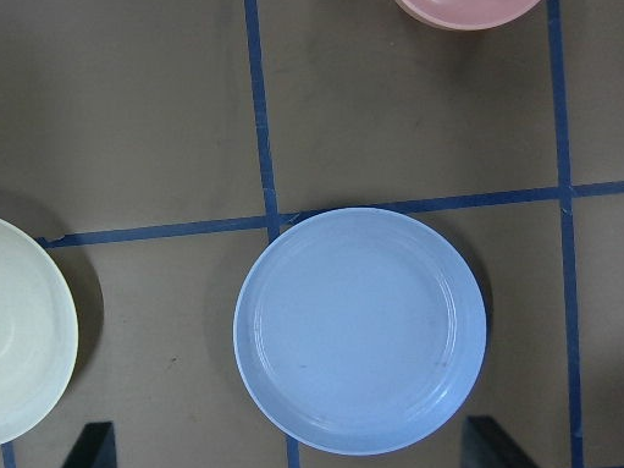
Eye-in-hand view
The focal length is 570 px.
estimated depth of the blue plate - 47 cm.
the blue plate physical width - 20 cm.
